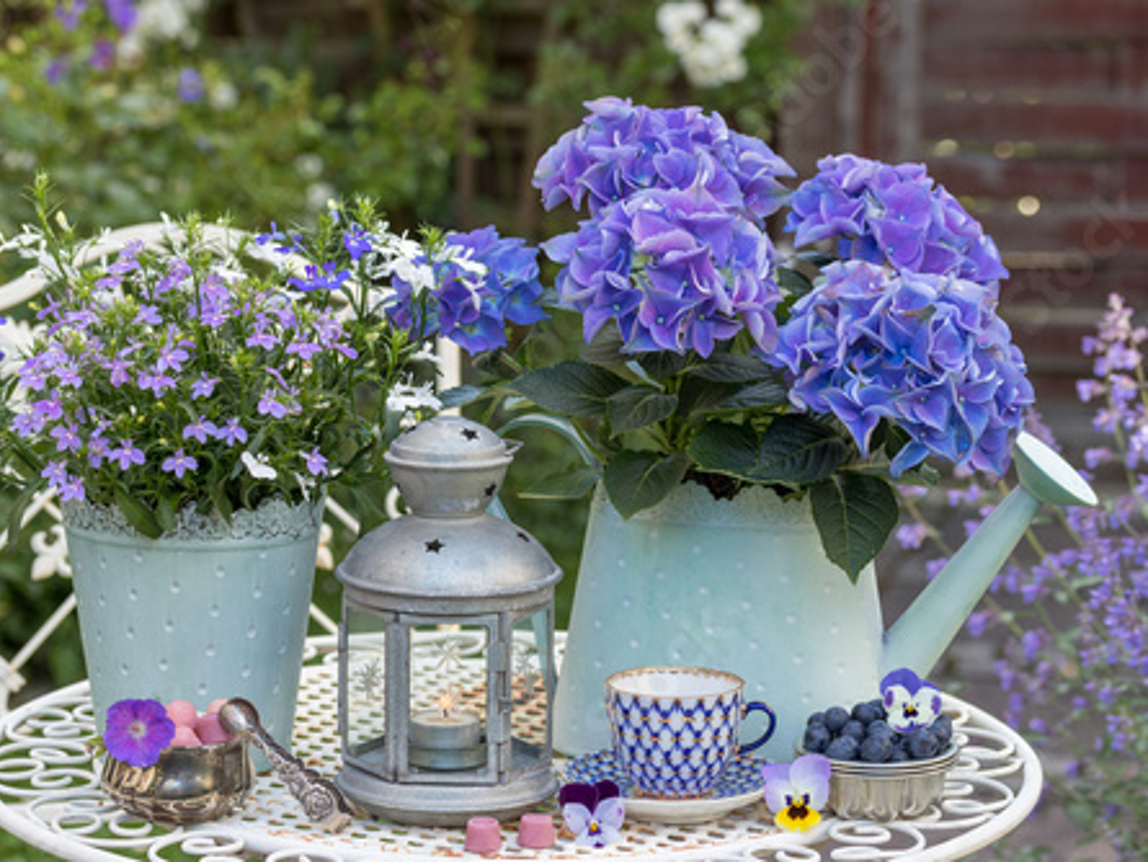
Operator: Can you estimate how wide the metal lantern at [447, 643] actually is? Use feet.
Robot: 0.3ft.
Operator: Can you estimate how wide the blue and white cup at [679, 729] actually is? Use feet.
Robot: 0.3ft.
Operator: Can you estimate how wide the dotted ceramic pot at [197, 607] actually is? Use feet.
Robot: 0.4ft.
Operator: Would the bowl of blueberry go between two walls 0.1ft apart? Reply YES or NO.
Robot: NO.
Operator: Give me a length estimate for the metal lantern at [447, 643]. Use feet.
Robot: 0.7ft.
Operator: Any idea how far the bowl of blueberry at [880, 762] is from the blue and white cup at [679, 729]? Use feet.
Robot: 0.4ft.
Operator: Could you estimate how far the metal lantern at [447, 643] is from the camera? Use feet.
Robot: 4.7ft.
